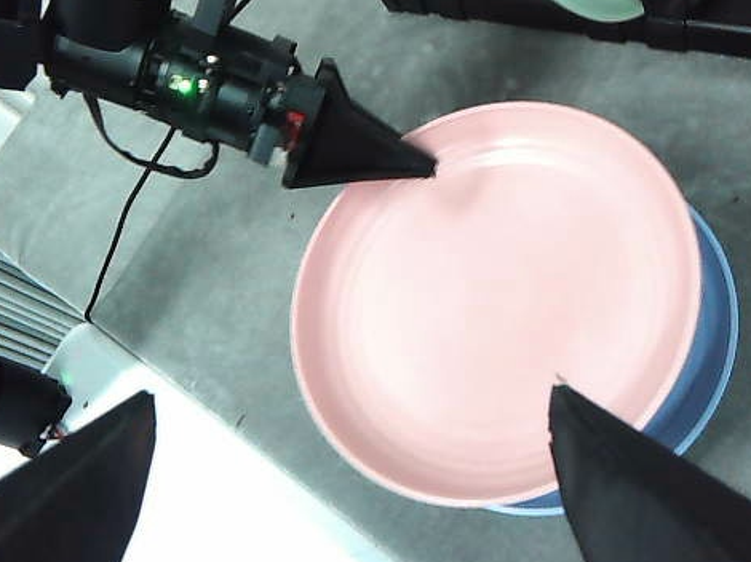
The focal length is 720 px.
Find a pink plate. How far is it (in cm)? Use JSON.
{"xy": [505, 277], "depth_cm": 35.5}
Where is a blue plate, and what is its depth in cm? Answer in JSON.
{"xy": [679, 420], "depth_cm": 32.2}
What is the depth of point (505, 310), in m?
0.35
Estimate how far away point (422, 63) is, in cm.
55.5
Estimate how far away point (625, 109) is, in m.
0.44
